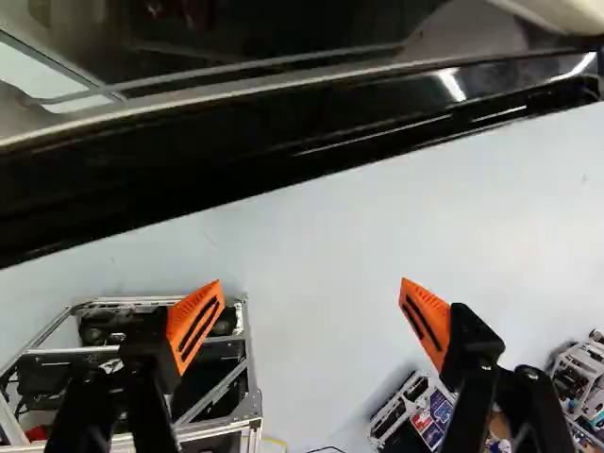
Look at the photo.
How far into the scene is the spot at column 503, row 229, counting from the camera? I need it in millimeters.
1360
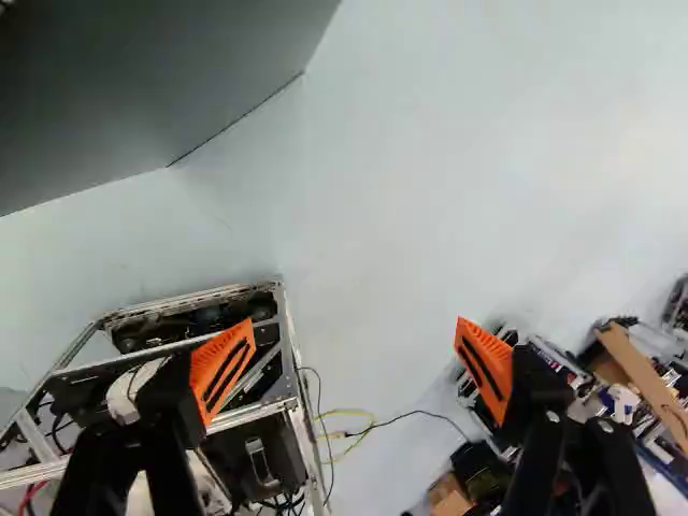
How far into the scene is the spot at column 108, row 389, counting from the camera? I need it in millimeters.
523
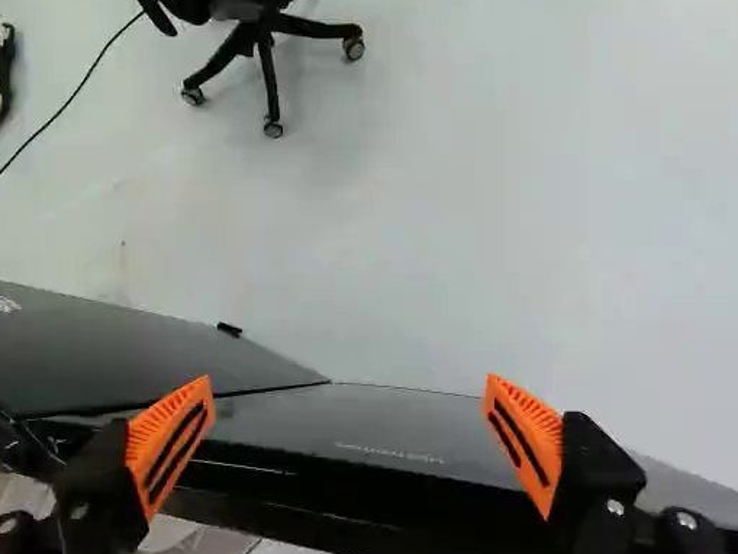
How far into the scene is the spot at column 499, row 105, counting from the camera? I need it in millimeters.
1094
